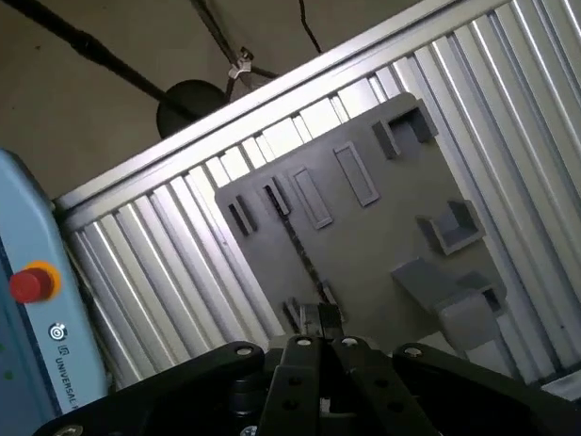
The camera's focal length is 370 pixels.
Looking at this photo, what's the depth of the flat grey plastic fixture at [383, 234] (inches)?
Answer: 13.7 in.
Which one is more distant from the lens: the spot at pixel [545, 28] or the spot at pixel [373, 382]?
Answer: The spot at pixel [545, 28].
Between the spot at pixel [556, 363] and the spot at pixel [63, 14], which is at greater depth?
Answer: The spot at pixel [63, 14].
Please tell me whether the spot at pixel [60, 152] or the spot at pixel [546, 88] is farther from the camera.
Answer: The spot at pixel [60, 152].
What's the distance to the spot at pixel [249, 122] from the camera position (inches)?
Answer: 13.8 in.
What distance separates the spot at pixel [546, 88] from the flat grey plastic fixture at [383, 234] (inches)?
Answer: 7.8 in.
